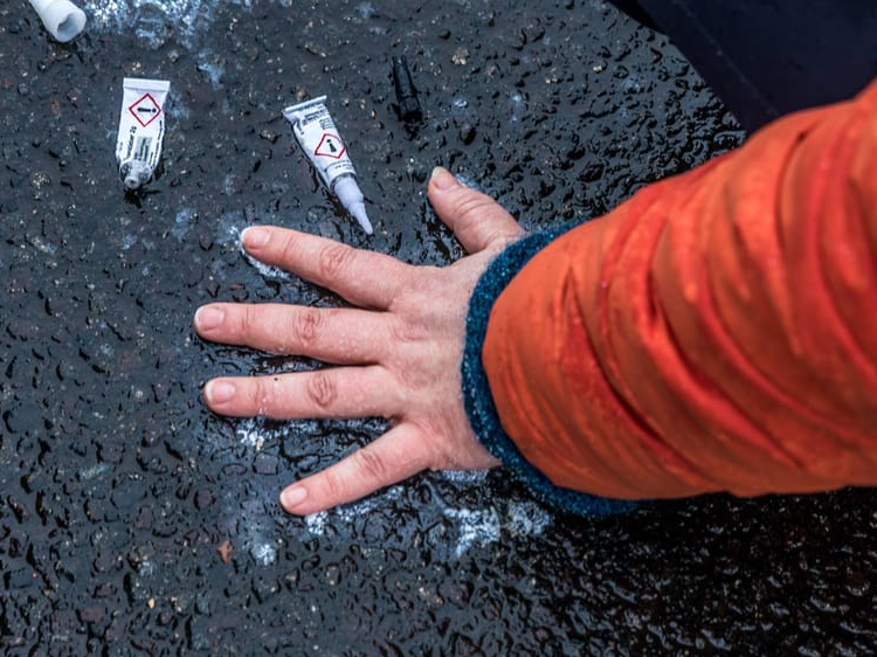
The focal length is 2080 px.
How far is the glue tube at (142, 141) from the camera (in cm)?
101.4
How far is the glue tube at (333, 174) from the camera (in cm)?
101.3
